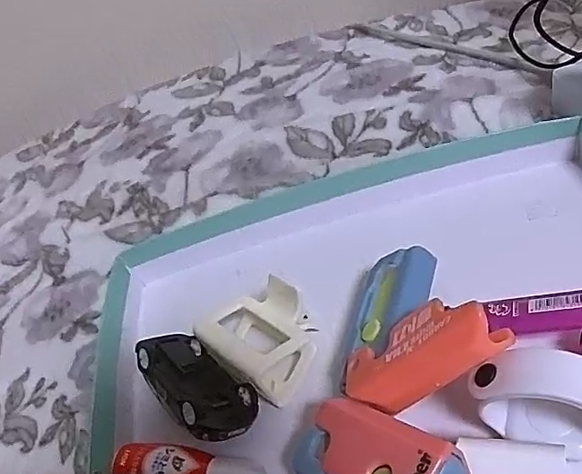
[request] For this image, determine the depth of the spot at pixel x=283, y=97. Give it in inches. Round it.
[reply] 18 in.
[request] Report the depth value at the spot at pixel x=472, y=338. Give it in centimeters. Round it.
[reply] 18 cm.
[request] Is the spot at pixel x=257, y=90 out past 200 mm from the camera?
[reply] Yes.
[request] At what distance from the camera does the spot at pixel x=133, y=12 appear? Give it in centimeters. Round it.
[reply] 55 cm.
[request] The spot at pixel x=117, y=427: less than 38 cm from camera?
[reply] Yes.
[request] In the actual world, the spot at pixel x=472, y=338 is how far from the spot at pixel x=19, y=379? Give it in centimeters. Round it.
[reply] 30 cm.
